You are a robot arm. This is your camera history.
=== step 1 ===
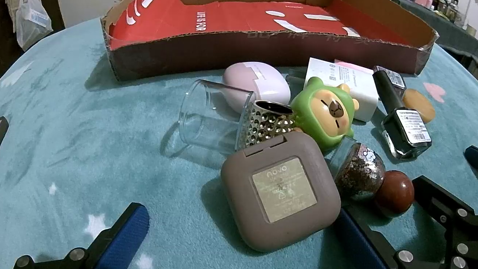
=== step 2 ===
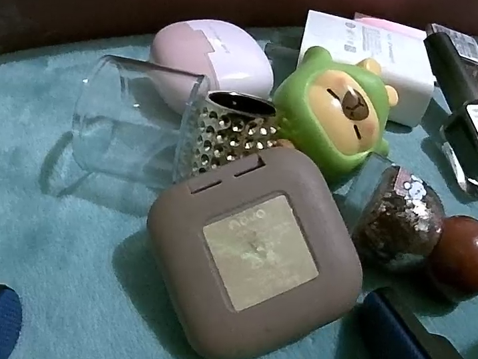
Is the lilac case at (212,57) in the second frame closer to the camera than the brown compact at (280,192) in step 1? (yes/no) no
